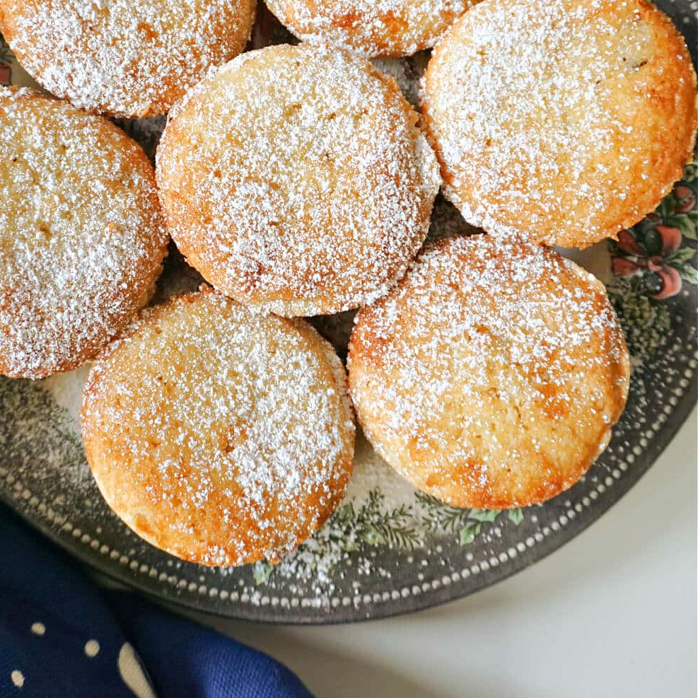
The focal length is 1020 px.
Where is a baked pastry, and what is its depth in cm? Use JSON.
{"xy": [22, 233], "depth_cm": 24.9}
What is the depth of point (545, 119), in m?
0.244
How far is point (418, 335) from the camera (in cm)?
24.9
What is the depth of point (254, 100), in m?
0.244
